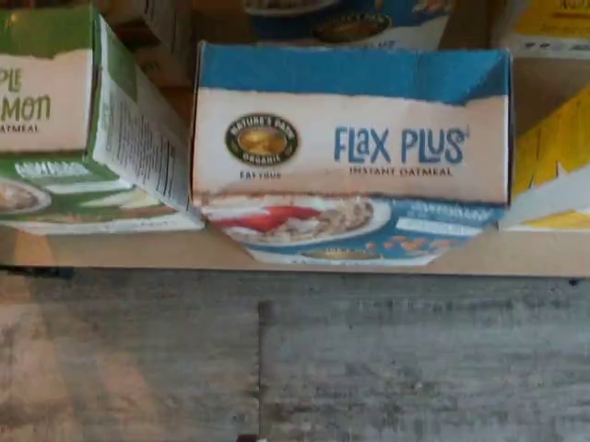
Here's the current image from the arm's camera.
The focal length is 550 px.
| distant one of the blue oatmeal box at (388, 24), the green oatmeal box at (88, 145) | The blue oatmeal box |
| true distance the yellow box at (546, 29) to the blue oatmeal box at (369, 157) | 227 mm |
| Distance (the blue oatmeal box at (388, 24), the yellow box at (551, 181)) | 131 mm |
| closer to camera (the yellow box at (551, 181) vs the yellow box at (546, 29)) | The yellow box at (551, 181) |
